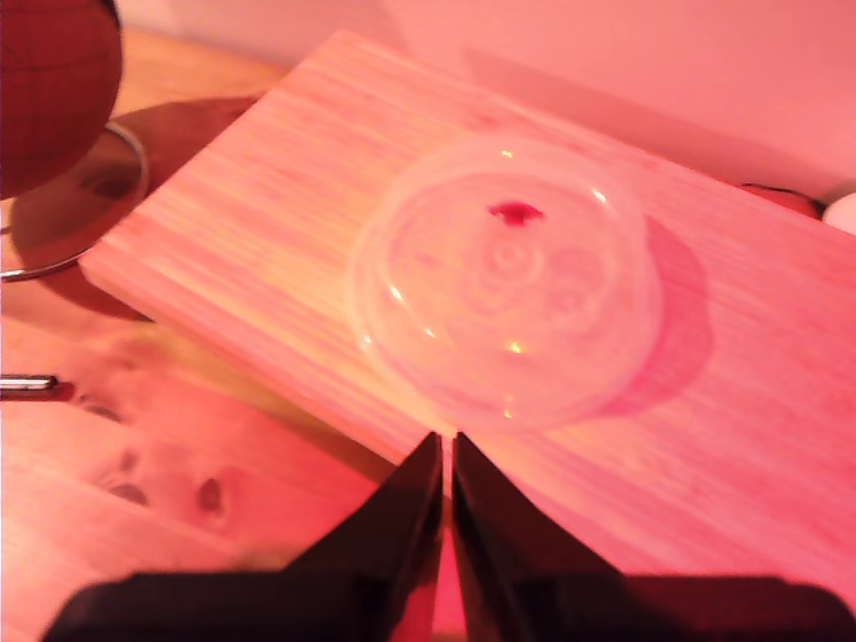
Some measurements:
Measured side to side, is the lid at (506, 281) larger than 10cm? Return a boolean.
True
distance camera the lid at (506, 281)
Answer in cm.
35.7
